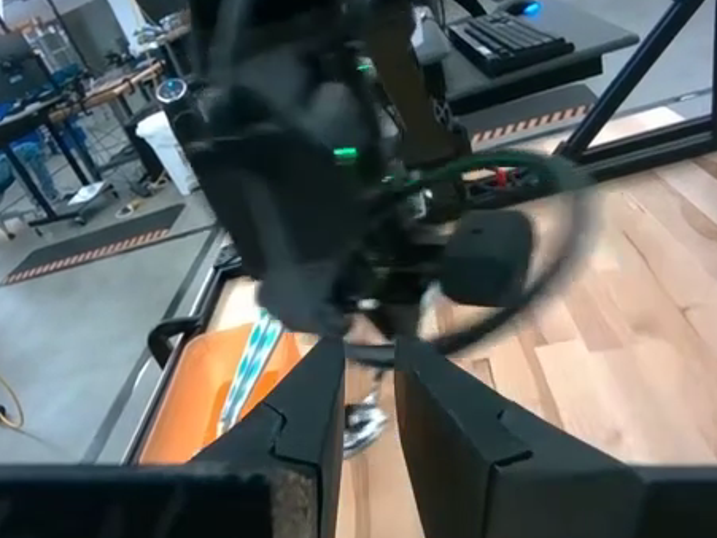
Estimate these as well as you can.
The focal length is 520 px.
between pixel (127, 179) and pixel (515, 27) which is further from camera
pixel (127, 179)
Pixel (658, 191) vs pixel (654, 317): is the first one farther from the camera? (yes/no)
yes
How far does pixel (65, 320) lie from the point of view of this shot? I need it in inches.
approximately 113.9in
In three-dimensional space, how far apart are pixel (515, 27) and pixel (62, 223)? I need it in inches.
approximately 172.3in
